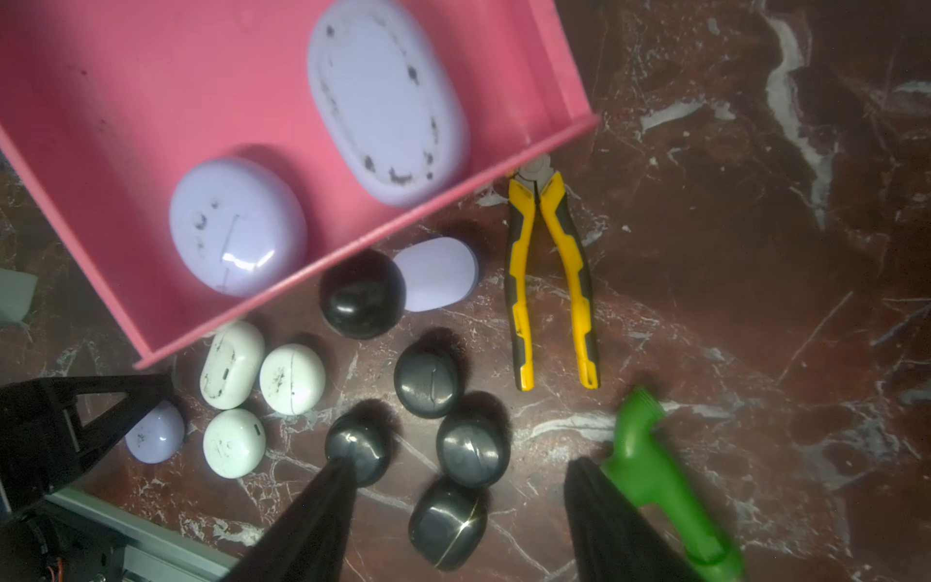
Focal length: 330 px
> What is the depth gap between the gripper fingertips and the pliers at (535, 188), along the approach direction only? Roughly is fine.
6 inches
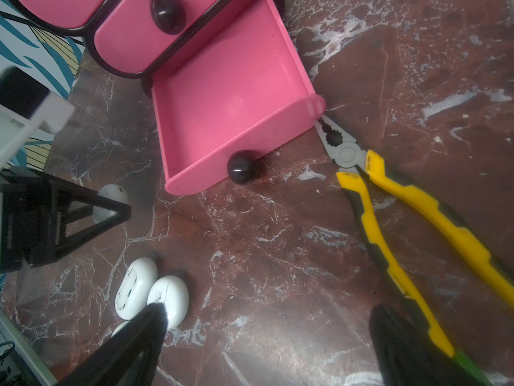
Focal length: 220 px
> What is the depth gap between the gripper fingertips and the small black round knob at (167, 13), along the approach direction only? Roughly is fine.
7 inches
